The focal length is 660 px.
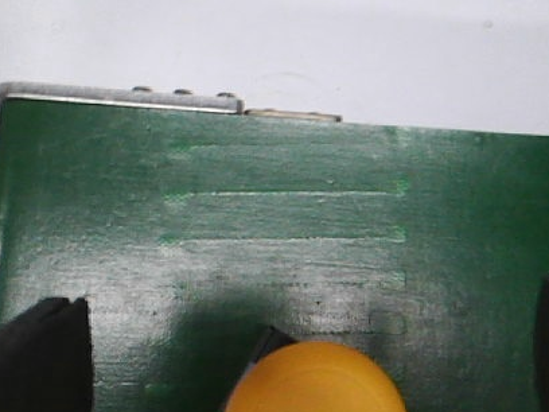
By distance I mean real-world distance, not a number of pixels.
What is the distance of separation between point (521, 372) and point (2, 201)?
6.70 inches

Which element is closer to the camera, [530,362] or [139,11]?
[530,362]

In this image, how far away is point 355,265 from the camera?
0.21 metres

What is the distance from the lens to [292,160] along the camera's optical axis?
0.21 metres

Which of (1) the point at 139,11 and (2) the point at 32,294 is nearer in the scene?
(2) the point at 32,294

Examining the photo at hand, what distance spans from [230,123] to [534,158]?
10.1 cm

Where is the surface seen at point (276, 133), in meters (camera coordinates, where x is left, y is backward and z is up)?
(-0.001, -0.215, 0.024)

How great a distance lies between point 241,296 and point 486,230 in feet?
0.27

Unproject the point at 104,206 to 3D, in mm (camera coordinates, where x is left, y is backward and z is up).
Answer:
(53, -211, 0)

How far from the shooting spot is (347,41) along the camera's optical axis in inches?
11.53

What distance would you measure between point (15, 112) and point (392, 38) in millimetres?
163

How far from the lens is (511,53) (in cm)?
29.4

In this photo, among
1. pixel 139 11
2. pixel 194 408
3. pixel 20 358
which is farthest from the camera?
pixel 139 11

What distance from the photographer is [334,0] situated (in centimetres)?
29.6

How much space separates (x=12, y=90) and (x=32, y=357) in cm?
14.9

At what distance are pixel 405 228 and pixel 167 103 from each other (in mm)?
87

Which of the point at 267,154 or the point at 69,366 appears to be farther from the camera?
the point at 267,154

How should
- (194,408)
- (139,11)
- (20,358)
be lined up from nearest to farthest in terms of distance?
(20,358) < (194,408) < (139,11)

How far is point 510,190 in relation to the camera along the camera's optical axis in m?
0.21

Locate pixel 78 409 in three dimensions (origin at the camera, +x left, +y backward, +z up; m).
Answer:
(0.029, -0.101, -0.030)

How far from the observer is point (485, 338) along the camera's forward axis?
0.21 meters

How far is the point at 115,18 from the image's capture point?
0.29 meters

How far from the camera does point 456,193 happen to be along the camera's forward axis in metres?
0.21
